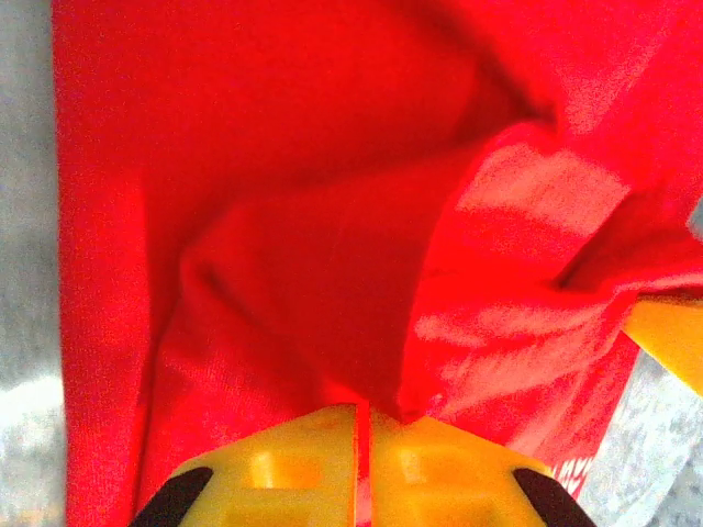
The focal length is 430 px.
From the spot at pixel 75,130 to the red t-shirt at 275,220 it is 3.4 cm.
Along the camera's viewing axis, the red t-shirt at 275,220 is 7.9 cm out.
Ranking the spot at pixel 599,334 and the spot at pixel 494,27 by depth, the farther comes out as the spot at pixel 599,334.
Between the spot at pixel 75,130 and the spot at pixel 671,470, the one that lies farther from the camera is the spot at pixel 671,470.
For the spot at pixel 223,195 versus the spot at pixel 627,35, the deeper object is the spot at pixel 627,35.
